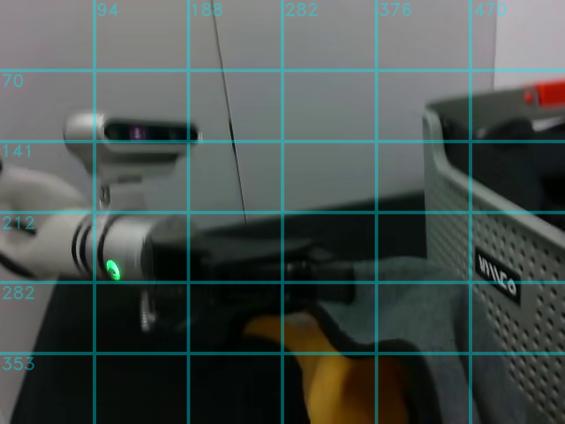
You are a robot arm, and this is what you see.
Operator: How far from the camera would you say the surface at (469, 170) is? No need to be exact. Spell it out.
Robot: Thirty-nine centimetres
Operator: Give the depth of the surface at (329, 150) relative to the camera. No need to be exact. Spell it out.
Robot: Seventy-six centimetres
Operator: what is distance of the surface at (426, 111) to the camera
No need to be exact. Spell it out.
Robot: Forty-three centimetres
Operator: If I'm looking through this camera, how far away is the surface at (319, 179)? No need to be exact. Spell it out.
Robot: Seventy-eight centimetres
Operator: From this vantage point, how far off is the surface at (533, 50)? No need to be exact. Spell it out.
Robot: Seventy centimetres
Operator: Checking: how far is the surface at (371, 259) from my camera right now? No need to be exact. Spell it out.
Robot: Sixty-two centimetres
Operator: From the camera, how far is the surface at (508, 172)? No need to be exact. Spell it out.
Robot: Thirty-six centimetres
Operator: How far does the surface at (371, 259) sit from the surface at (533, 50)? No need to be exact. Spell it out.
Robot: Thirty-five centimetres
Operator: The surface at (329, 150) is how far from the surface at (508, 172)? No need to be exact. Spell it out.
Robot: Forty-two centimetres
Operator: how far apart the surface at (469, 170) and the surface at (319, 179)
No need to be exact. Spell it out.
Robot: Thirty-nine centimetres
